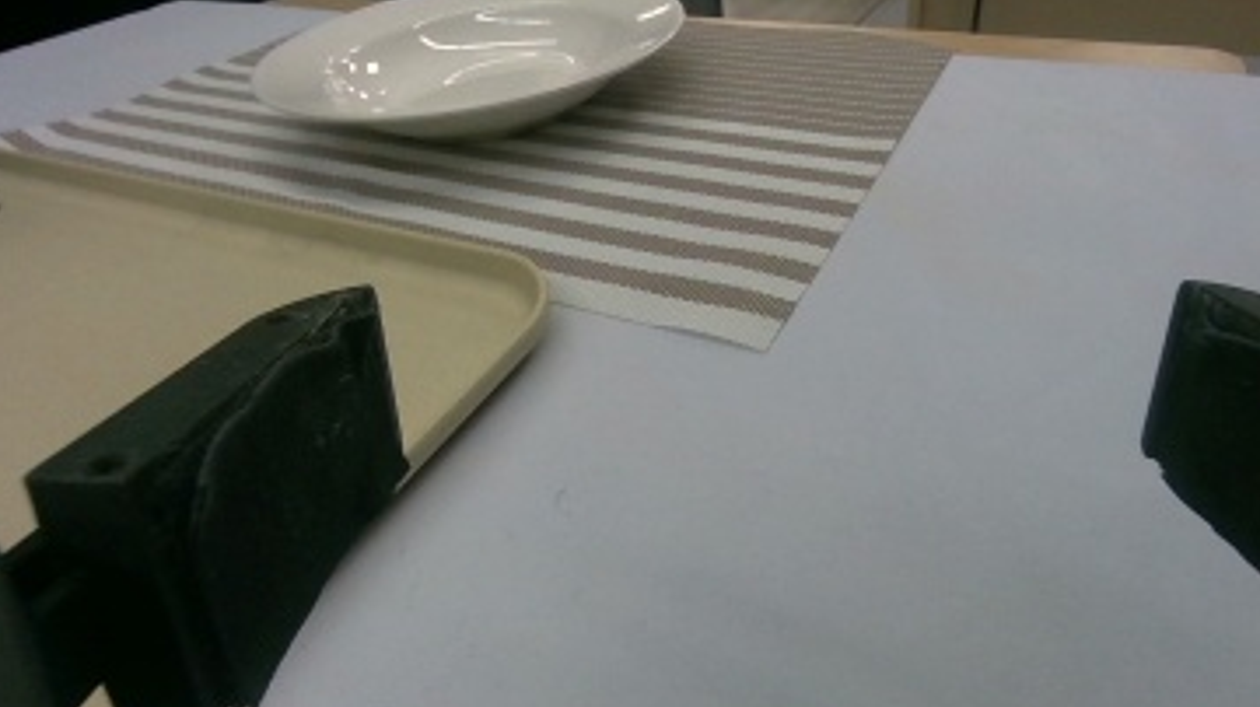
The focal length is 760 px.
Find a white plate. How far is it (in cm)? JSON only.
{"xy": [474, 47], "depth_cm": 44.3}
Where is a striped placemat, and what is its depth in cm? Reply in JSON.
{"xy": [729, 169], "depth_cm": 32.6}
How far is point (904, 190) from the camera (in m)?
0.301
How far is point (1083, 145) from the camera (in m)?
0.318
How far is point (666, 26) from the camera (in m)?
0.381
